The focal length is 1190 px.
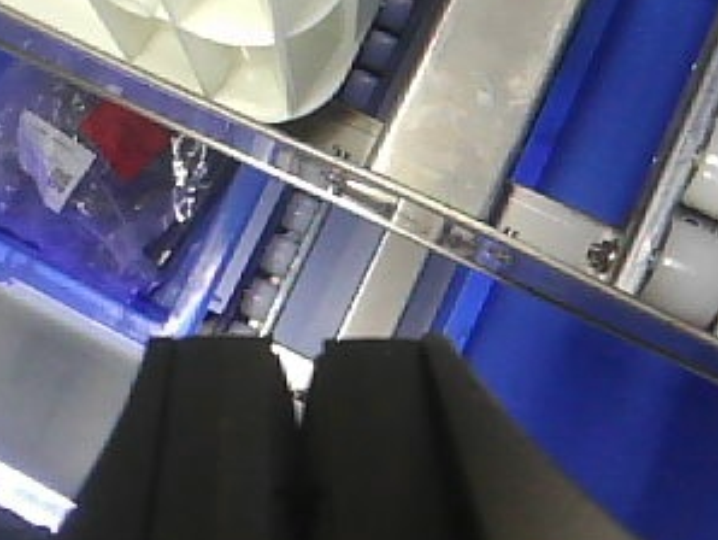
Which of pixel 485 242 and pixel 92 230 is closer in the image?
pixel 485 242

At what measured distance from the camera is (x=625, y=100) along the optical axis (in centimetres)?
87.9

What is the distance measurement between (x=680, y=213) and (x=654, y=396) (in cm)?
50.7

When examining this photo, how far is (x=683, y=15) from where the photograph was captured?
0.88 meters

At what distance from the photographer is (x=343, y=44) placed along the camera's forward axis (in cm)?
33.8

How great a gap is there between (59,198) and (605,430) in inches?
16.63

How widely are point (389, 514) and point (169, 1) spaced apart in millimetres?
208

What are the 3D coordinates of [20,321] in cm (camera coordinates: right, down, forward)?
(-33.7, 5.2, 119.4)

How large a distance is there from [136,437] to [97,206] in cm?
78.8

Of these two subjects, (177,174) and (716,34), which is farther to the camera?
(177,174)

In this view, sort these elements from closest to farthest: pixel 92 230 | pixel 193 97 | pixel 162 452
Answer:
1. pixel 162 452
2. pixel 193 97
3. pixel 92 230

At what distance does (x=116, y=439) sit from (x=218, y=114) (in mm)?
273

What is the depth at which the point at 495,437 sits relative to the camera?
9.7 cm

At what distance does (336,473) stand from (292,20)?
8.08 inches

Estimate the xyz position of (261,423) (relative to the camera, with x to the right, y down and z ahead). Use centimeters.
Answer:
(-0.8, 1.2, 9.9)

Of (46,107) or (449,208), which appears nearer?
(449,208)

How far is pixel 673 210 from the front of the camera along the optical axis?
378mm

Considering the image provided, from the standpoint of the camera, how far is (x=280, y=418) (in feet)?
0.33

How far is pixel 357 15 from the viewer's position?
32.2 centimetres

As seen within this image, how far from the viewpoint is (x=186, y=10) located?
287mm

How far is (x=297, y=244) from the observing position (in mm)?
868

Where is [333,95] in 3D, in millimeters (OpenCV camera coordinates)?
(-8, -54, 367)

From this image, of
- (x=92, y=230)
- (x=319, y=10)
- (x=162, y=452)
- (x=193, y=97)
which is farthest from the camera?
(x=92, y=230)
